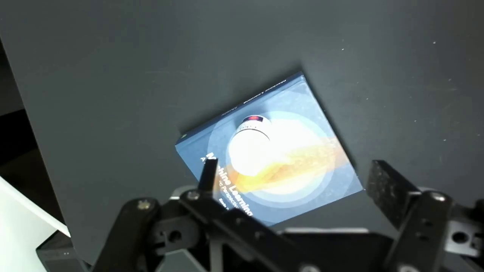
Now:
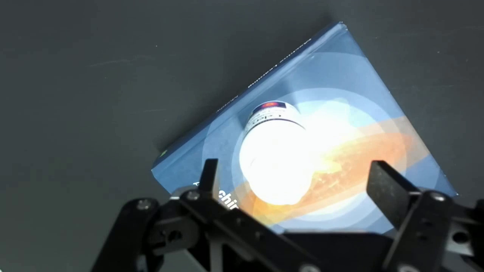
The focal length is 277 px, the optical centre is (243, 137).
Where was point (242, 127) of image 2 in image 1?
[235, 129]
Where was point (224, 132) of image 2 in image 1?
[224, 129]
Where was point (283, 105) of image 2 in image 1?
[261, 120]
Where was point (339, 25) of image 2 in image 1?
[301, 76]
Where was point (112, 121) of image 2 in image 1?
[152, 110]
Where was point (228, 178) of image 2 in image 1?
[223, 158]
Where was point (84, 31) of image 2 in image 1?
[144, 51]
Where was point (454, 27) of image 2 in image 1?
[378, 84]
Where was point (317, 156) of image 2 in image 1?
[280, 153]
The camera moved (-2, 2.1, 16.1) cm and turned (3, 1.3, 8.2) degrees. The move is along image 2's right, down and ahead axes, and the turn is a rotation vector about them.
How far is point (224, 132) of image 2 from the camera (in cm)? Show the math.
In image 1: (224, 129)
Lens distortion: small
Without the rotation = (224, 129) rotated by (-3, -1.3, -8.2) degrees = (218, 147)
Shift in y = 147 - 132 = 15 px
Pixels from centre = 147 - 137 = 10 px
Depth = (focal length × move down - pixels from centre × move ahead) / shift = (277 × 2.1 - 10 × 16.1) / 15 = (581.7 - 161) / 15 = 420.7 / 15 = 28.0 cm
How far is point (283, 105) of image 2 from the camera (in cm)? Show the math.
In image 1: (261, 120)
Lens distortion: small
Without the rotation = (261, 120) rotated by (-3, -1.3, -8.2) degrees = (253, 133)
Shift in x = 253 - 283 = -30 px
Pixels from centre = 253 - 243 = 10 px
Depth = (focal length × move right - pixels from centre × move ahead) / shift = (277 × (-2) - 10 × 16.1) / (-30) = (-554 - 161) / (-30) = -715 / (-30) = 23.8 cm
